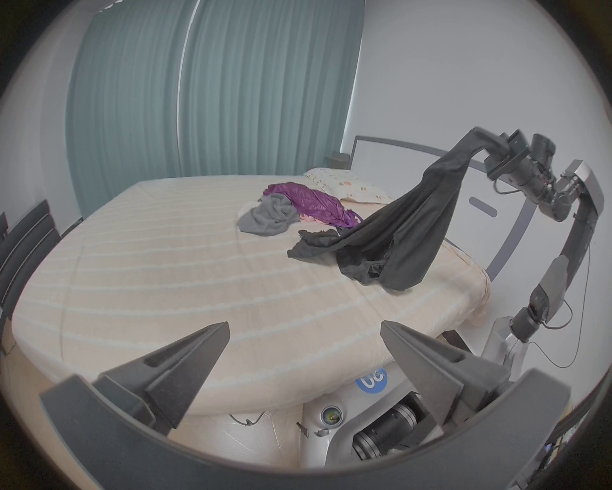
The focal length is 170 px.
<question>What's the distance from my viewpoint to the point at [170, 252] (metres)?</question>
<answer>Depth: 0.409 metres.</answer>
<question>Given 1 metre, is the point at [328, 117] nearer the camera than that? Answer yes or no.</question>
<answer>No</answer>
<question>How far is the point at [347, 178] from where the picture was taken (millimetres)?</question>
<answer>It's roughly 1107 millimetres from the lens.</answer>
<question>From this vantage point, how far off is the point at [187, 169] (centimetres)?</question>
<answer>About 133.1 centimetres.</answer>
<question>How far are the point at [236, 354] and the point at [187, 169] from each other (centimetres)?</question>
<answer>Around 178.0 centimetres.</answer>
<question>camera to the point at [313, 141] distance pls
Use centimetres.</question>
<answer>Maybe 159.1 centimetres.</answer>
